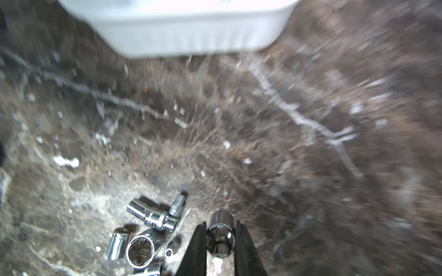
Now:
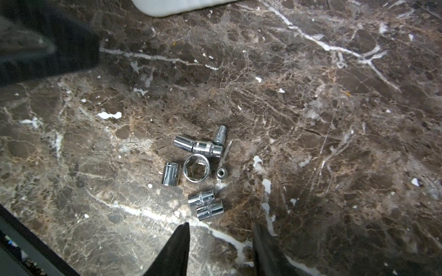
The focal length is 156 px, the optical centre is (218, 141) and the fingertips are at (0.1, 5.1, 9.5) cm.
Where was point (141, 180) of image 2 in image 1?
[89, 241]
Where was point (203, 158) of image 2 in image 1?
[149, 241]
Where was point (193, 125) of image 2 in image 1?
[153, 187]
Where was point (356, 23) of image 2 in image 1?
[330, 99]
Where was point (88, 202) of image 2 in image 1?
[29, 259]
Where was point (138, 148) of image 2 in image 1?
[91, 204]
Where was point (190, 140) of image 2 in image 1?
[145, 207]
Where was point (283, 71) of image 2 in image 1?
[252, 140]
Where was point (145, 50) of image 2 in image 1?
[114, 92]
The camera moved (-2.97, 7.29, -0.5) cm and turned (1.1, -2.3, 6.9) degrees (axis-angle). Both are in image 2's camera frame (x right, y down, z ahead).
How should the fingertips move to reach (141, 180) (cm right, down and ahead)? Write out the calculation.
Match in image 1: (89, 241)
Lens distortion: small
Without the rotation = (89, 241) rotated by (-1.1, 2.3, -6.9) degrees = (110, 256)
Parallax in y = 256 - 180 = 76 px
Pixels from centre = 256 - 141 = 115 px
Depth = (focal length · move down - pixels from centre · move ahead) / parallax = (156 · 7.29 - 115 · (-0.5)) / 76 = (1137.24 - (-57.5)) / 76 = 1194.74 / 76 = 15.7 cm
Right of the camera ≈ -7.8 cm
Down from the camera ≈ 3.7 cm
From the fingertips = (right, down, depth) - fingertips = (-7.8, 3.7, 15.7) - (0.1, 5.1, 9.5) = (-7.9, -1.4, 6.2) cm
Between the fingers? no
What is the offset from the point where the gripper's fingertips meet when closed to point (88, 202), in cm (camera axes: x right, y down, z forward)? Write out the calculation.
Match in image 1: (29, 259)
Lens distortion: small
Without the rotation = (29, 259) rotated by (-1.1, 2.3, -6.9) degrees = (56, 279)
Parallax in y = 279 - 202 = 77 px
Pixels from centre = 279 - 141 = 138 px
Depth = (focal length · move down - pixels from centre · move ahead) / parallax = (156 · 7.29 - 138 · (-0.5)) / 77 = (1137.24 - (-69)) / 77 = 1206.24 / 77 = 15.7 cm
Right of the camera ≈ -13.2 cm
Down from the camera ≈ 5.8 cm
From the fingertips = (right, down, depth) - fingertips = (-13.2, 5.8, 15.7) - (0.1, 5.1, 9.5) = (-13.3, 0.7, 6.2) cm
Between the fingers? no
